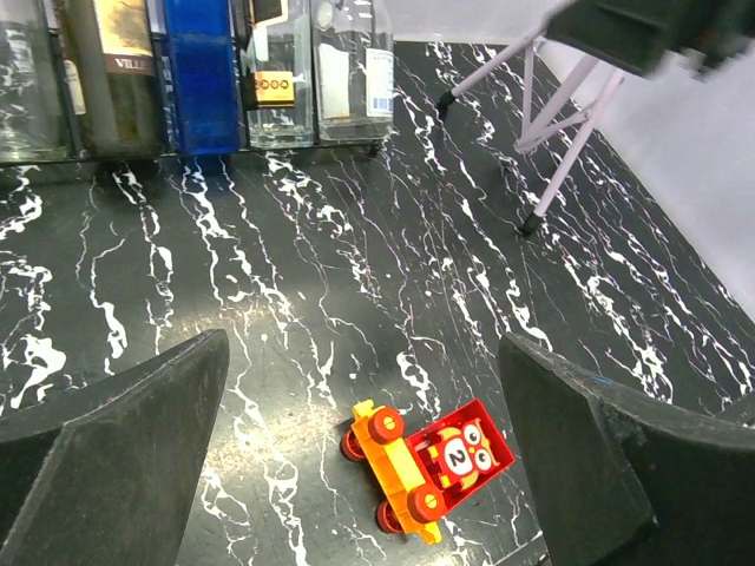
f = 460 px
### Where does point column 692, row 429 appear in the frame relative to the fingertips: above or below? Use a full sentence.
Point column 692, row 429 appears below the fingertips in the frame.

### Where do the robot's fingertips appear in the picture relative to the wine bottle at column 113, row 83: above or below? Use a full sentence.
In the picture, the robot's fingertips are below the wine bottle at column 113, row 83.

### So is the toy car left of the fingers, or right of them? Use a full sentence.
To grasp the toy car, the jaws have to slide right.

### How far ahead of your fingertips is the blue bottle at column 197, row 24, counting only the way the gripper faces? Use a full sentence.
Measured along the approach axis, the fingertips are short of the blue bottle at column 197, row 24 by 0.381 metres.

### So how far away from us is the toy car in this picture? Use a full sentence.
The camera is separated from the toy car by 0.396 metres.

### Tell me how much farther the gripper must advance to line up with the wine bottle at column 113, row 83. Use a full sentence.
Projected onto the approach axis, the distance from the fingertips to the wine bottle at column 113, row 83 comes to 0.316 metres.

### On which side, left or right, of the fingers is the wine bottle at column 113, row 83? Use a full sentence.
Compared with the jaws, the wine bottle at column 113, row 83 is off to the left.

